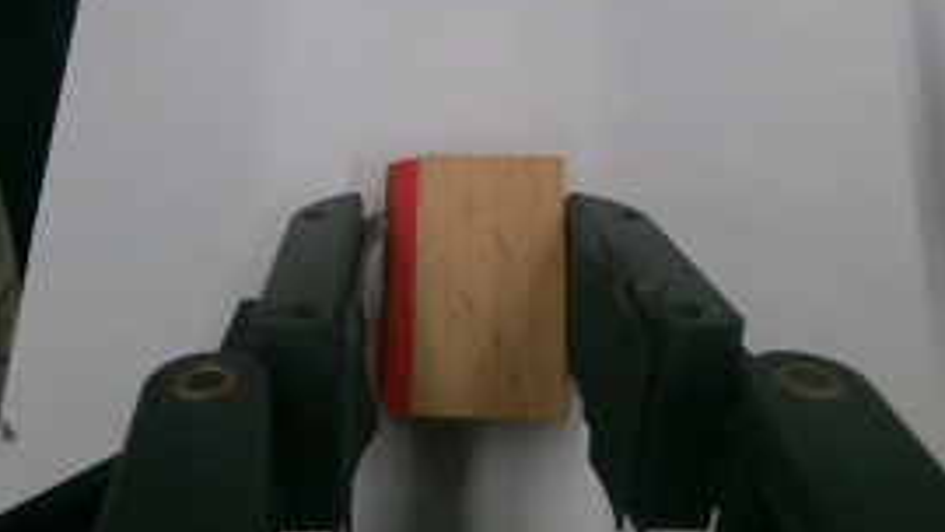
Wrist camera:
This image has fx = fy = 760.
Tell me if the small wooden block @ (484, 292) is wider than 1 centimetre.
Yes
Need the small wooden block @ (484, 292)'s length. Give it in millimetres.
29
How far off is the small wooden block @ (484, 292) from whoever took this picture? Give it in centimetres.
8.6
